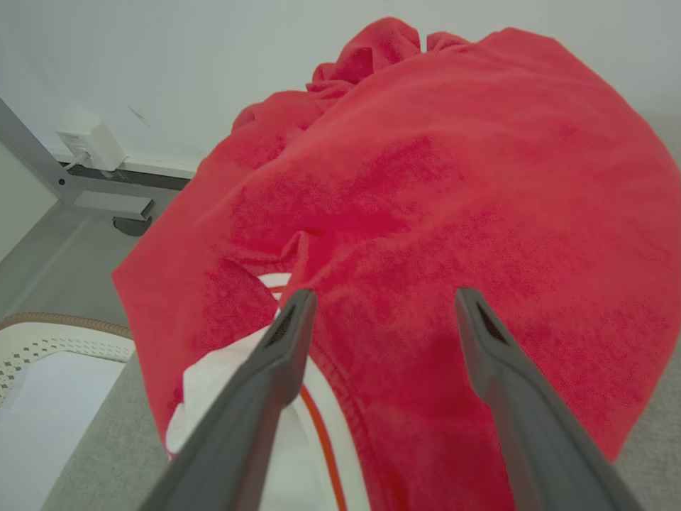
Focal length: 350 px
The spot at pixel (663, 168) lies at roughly 0.150 m from the camera.
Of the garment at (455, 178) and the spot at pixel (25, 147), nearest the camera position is the garment at (455, 178).
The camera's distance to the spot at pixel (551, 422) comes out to 0.059 m.
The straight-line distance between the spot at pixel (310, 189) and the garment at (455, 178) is 0.065 m.
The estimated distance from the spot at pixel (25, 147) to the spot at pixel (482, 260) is 0.898 m.
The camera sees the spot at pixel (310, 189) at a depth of 0.162 m.
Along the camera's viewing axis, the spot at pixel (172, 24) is 0.549 m out.
